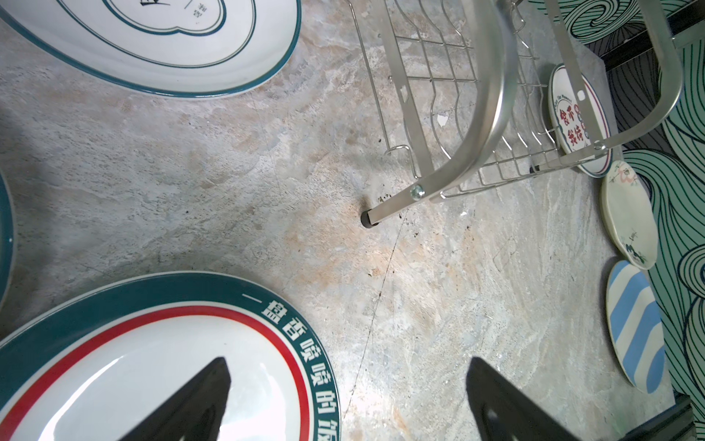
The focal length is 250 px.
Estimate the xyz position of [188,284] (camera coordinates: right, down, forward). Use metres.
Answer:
(-0.097, 0.033, 0.151)

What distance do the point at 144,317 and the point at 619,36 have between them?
1.000 metres

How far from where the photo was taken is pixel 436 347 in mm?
248

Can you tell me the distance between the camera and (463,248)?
0.287 m

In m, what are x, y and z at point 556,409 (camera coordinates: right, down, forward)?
(0.262, 0.215, 0.310)

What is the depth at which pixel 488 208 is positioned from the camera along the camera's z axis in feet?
1.045

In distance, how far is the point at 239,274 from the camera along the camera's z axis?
182 mm

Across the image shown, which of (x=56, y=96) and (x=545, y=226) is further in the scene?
(x=545, y=226)

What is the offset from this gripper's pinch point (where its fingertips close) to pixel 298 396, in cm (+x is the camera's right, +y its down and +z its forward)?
(-3.5, 6.3, 8.3)

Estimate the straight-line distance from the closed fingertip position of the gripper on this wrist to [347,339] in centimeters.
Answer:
12.2

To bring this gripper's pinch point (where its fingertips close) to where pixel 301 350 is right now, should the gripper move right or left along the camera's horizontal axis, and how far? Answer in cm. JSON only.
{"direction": "left", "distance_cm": 3.3}

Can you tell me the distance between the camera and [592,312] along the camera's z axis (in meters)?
0.387

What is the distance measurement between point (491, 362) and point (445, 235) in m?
0.142

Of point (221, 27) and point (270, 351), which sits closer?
point (270, 351)

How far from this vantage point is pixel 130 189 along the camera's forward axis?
16.3 centimetres

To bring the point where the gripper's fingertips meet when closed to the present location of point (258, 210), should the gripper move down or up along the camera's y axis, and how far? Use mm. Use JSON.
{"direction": "up", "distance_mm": 63}

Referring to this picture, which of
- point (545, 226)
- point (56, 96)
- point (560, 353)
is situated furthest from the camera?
point (545, 226)

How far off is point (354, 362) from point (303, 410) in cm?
5.2

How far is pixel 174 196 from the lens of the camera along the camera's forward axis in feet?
0.566

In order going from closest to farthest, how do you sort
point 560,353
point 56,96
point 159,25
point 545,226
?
point 56,96 → point 159,25 → point 560,353 → point 545,226

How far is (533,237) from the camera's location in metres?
0.352

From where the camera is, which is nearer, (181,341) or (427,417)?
(181,341)

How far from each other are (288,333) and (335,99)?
201 millimetres

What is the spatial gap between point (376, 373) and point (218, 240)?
16.6cm

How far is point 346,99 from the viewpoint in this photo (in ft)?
0.821

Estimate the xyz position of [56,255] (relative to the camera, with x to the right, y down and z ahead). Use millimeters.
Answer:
(-169, 16, 143)

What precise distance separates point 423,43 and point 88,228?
37.4 centimetres
